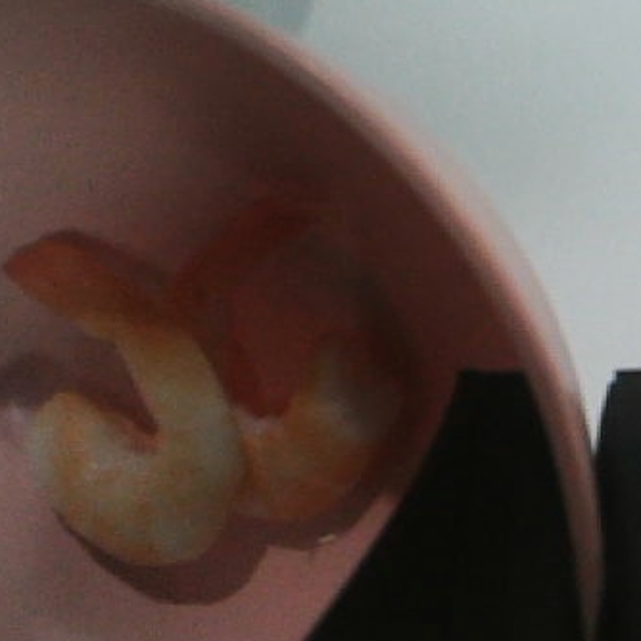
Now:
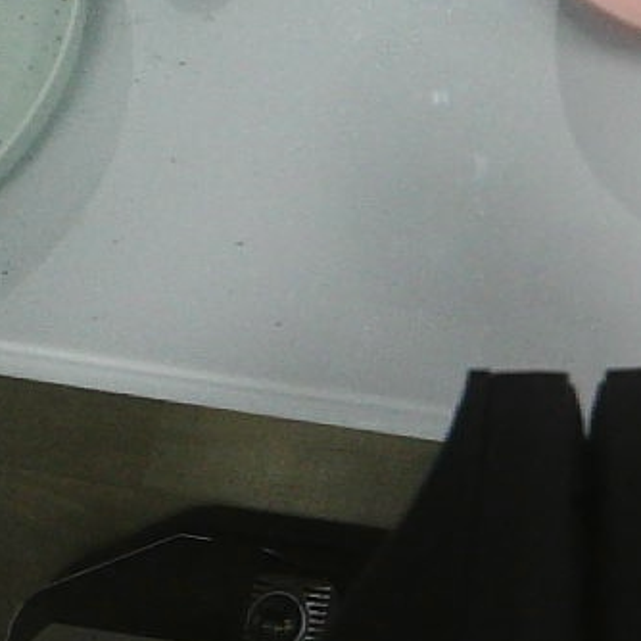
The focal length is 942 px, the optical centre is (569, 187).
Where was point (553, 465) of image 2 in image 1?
on the gripper
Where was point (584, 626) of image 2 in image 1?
on the gripper
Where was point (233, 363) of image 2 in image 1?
out of view
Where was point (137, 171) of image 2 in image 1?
out of view
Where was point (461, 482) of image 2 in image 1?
on the gripper
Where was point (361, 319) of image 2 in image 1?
out of view
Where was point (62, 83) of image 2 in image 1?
out of view
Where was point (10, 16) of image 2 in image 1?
out of view
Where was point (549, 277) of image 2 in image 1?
out of view
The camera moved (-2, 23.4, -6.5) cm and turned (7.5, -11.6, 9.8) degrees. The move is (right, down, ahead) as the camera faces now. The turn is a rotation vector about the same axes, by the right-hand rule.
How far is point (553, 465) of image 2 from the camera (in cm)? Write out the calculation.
Match in image 1: it moves with the camera, so can't triangulate
Estimated depth ≈ 9.0 cm
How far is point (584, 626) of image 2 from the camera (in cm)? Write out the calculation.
Match in image 1: it moves with the camera, so can't triangulate
Estimated depth ≈ 7.2 cm
